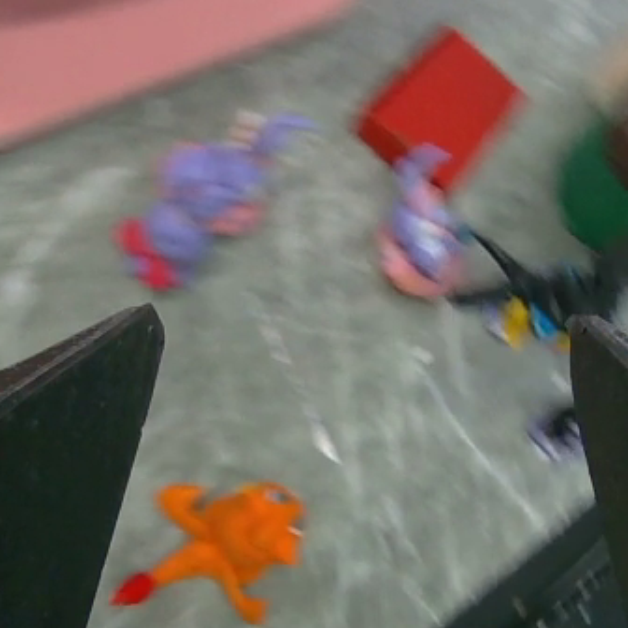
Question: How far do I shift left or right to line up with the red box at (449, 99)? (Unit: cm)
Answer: Estimate: 4.4 cm right.

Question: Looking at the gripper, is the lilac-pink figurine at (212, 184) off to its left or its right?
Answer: Should be left.

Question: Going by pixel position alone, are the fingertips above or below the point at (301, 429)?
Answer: In the image, the fingertips are above the point at (301, 429).

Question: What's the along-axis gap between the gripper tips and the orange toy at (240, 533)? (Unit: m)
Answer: 0.024 m more.

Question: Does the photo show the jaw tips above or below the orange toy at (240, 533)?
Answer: The jaw tips appear above the orange toy at (240, 533) in the photo.

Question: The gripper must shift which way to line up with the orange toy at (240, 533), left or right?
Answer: Left, that's it.

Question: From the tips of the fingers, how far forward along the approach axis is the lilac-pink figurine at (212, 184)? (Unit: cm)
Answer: 19.5 cm more.

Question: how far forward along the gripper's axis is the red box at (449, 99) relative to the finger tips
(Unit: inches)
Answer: 13.2 in ahead.

